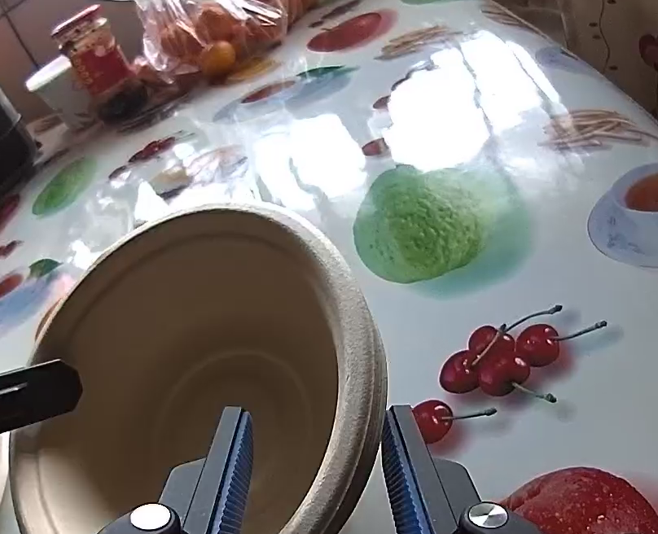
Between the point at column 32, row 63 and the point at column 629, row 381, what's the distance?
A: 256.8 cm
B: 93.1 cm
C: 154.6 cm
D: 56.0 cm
B: 93.1 cm
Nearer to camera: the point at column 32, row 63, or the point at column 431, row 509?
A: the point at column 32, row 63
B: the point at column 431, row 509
B: the point at column 431, row 509
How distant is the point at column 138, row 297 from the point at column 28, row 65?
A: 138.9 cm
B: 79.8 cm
B: 79.8 cm
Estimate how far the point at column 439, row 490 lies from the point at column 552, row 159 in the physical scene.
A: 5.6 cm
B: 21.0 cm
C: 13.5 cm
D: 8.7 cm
B: 21.0 cm
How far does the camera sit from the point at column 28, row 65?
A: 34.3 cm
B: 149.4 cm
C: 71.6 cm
C: 71.6 cm
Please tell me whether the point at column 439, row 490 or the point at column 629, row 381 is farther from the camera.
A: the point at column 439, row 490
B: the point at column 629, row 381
B: the point at column 629, row 381
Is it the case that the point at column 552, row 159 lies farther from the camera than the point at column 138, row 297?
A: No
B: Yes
B: Yes
